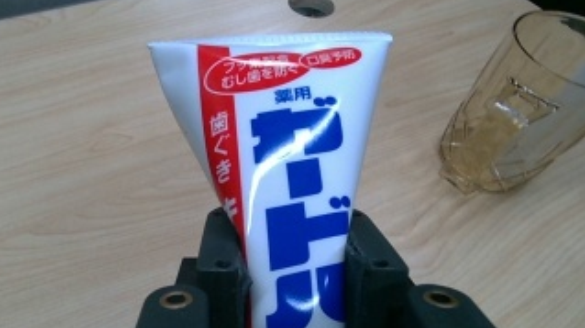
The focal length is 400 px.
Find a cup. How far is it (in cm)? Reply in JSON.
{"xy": [538, 101], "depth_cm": 22.7}
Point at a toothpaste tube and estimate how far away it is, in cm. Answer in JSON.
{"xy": [270, 94], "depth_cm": 8.1}
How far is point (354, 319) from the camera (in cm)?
8.1
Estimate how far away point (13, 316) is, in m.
0.221
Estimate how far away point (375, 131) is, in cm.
32.1
